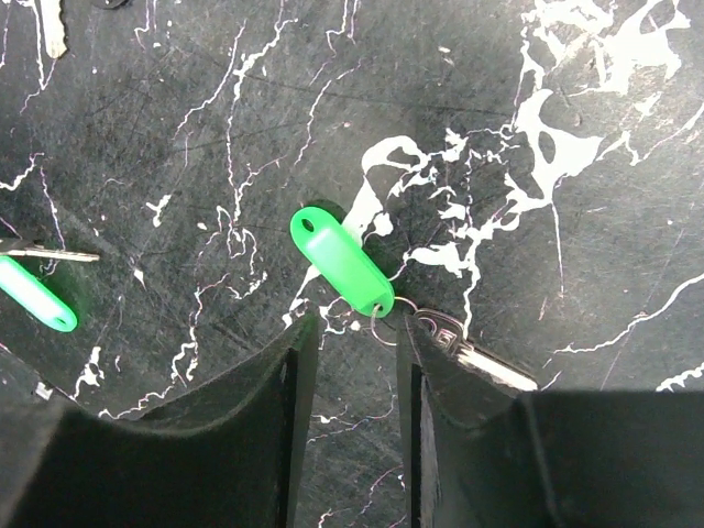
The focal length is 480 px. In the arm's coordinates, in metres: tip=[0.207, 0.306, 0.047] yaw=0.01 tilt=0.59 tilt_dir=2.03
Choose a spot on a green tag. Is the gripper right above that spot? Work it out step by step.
Green tag: pixel (325, 242)
Spot straight below the gripper: (372, 299)
Offset right in the picture: about -0.016 m
Offset up in the picture: about 0.020 m
Picture right, in the arm's axes = (cos(yaw), sin(yaw)) = (cos(0.01), sin(0.01)) = (1.000, 0.010)
Picture up, in the arm's axes = (-sin(yaw), cos(yaw)) = (-0.010, 1.000)
Move = offset right * picture right + offset up * picture up = -0.016 * (1.000, 0.010) + 0.020 * (-0.010, 1.000) = (-0.016, 0.020) m
Goal = tip + move = (0.207, 0.306) + (-0.016, 0.020) = (0.191, 0.326) m
Distance to move = sqrt((-0.016)^2 + 0.020^2) = 0.026 m
Lined up (within 0.02 m)? 0.026 >= 0.02, so no
